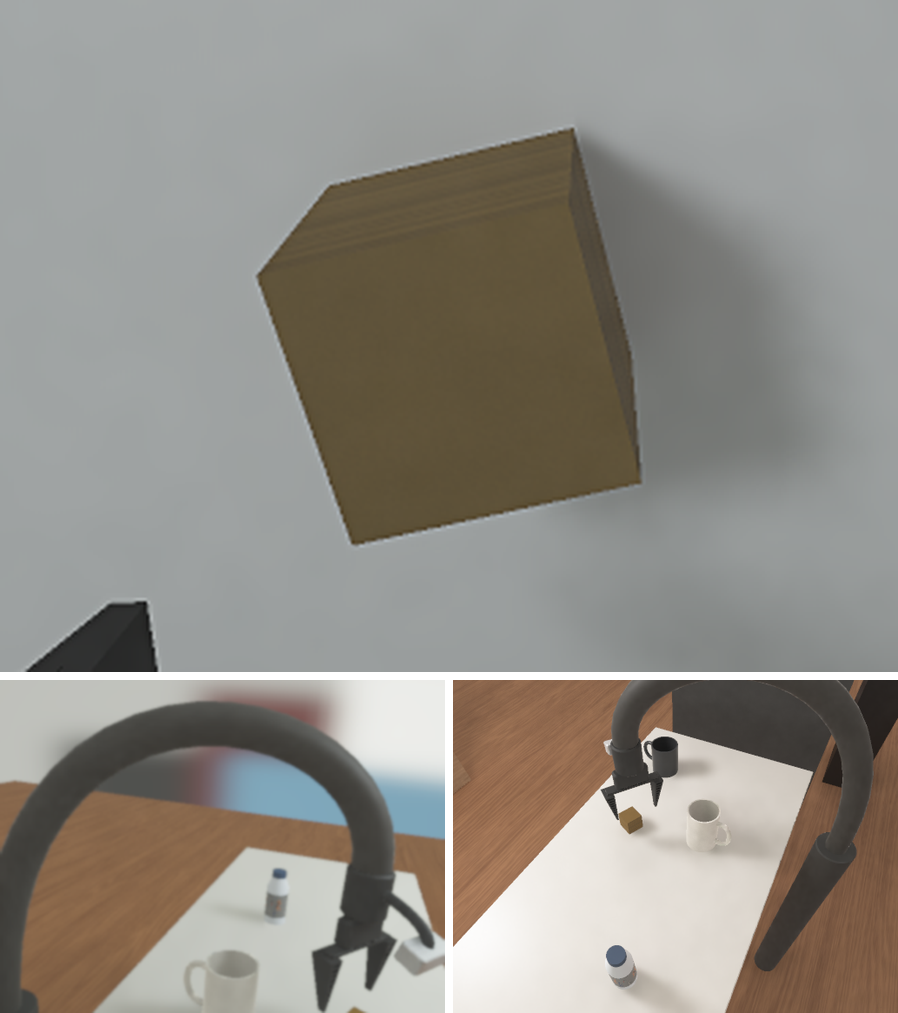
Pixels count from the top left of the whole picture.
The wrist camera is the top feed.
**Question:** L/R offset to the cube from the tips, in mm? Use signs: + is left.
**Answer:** 11

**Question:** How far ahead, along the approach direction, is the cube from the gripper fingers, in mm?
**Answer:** 23

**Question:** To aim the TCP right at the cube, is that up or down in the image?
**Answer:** up

